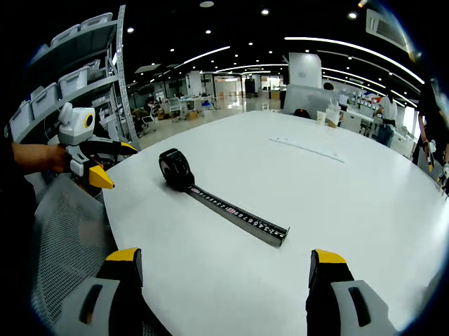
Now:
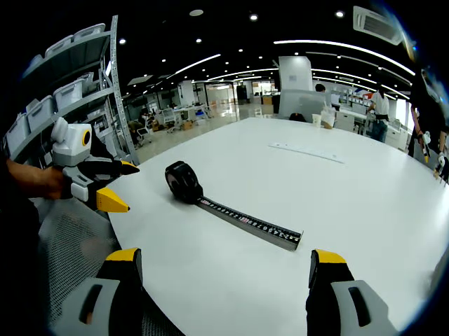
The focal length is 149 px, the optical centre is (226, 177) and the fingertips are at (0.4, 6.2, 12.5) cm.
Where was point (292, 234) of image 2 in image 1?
[278, 230]
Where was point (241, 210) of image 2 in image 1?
[230, 201]
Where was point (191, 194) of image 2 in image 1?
[182, 182]
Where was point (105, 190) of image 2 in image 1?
[97, 168]
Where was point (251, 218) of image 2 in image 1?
[238, 209]
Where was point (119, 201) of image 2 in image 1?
[107, 179]
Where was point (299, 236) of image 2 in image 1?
[285, 233]
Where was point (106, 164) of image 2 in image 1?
[107, 144]
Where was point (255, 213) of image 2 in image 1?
[243, 205]
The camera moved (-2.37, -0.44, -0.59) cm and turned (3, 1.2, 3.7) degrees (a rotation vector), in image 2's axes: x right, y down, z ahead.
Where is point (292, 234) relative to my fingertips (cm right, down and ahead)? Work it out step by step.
Same point in image 1: (278, 230)
Lens distortion: too large to triangulate
Depth by eye ≈ 20.2 cm
Right of the camera ≈ 10.2 cm
Down from the camera ≈ 8.8 cm
Offset = (right, down, depth) − fingertips = (10.2, 8.8, 20.2) − (0.4, 6.2, 12.5) = (9.8, 2.6, 7.7) cm
Between the fingers? no
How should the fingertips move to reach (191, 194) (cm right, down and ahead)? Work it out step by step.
Same point in image 1: (182, 182)
Lens distortion: small
With the camera's turn undone = (182, 182) rotated by (-3, -1.2, -3.7) degrees = (179, 193)
Parallax in x = 179 − 191 = -12 px
Pixels from centre = 179 − 226 = -47 px
Depth = (focal length × move right − pixels from centre × move ahead) ÷ parallax = (149 × (-2.37) − (-47) × (-0.59)) ÷ (-12) = (-353.13 − 27.73) ÷ (-12) = -380.86 ÷ (-12) = 31.7 cm
Right of the camera ≈ -7.8 cm
Down from the camera ≈ 3.8 cm
Offset = (right, down, depth) − fingertips = (-7.8, 3.8, 31.7) − (0.4, 6.2, 12.5) = (-8.2, -2.4, 19.2) cm
Between the fingers? no
